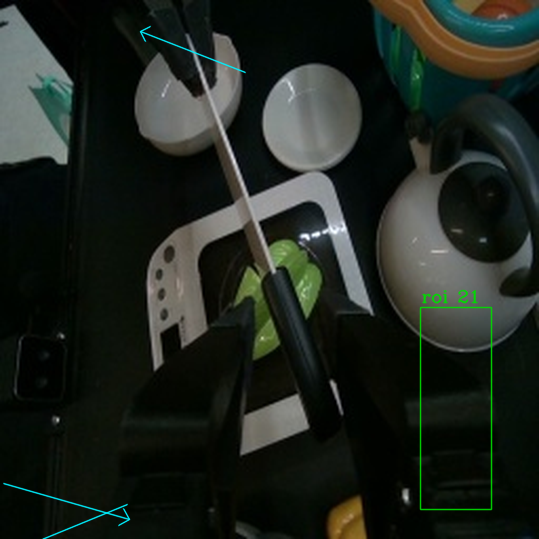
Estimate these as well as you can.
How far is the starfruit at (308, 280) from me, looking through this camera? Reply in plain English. Estimated at 0.250m.
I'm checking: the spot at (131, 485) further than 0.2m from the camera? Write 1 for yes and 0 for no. 0
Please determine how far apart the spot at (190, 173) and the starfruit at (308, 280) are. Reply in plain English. It comes to 0.184m.
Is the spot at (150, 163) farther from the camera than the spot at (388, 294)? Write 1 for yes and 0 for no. 1
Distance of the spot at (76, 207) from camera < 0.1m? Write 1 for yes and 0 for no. 0
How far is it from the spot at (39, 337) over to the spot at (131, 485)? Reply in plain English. Roughly 0.282m.
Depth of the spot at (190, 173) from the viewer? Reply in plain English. Close to 0.363m.
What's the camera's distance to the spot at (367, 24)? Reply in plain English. It's roughly 0.390m from the lens.
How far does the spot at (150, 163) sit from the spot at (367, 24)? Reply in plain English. Estimated: 0.283m.
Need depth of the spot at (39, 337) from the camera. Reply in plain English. 0.290m from the camera.
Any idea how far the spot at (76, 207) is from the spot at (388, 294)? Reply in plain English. They're about 0.341m apart.
